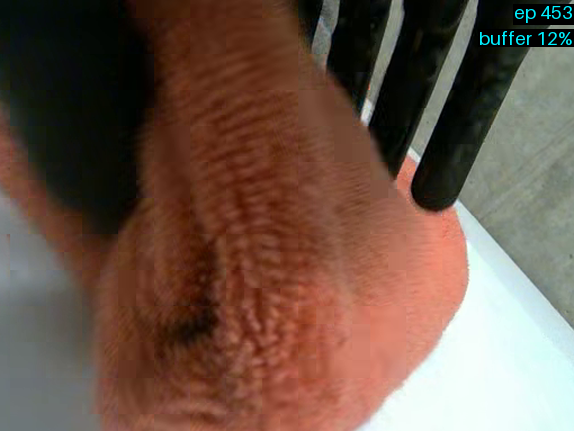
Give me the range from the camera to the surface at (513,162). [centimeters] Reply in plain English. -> Depth: 57.9 centimeters.
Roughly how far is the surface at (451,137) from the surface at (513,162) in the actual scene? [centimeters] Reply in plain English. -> It comes to 53.0 centimeters.
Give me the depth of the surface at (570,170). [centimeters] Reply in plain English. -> 53.8 centimeters, roughly.
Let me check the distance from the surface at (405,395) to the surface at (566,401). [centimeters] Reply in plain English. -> The distance is about 19.7 centimeters.
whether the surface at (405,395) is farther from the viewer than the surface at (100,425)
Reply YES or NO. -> YES.
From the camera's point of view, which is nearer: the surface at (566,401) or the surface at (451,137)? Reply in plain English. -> The surface at (451,137) is in front.
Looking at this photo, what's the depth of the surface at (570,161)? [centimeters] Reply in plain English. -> The depth is 53.9 centimeters.
